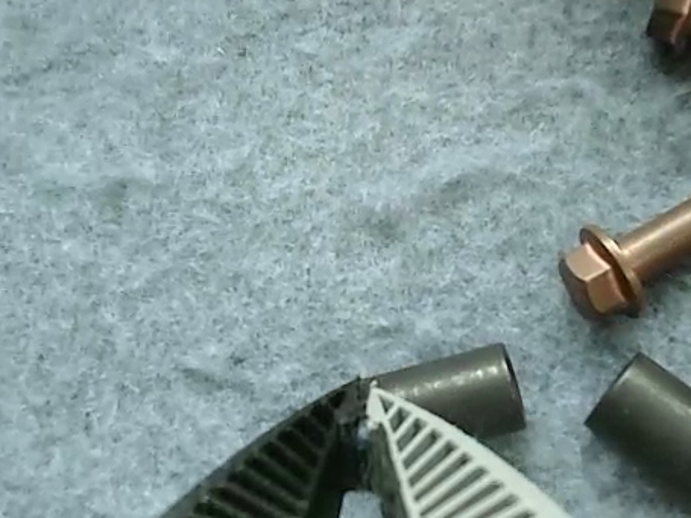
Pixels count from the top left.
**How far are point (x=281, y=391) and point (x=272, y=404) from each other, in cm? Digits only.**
0.4

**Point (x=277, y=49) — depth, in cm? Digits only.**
18.0

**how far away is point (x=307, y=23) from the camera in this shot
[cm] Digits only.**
18.0

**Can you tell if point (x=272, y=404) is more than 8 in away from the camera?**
no

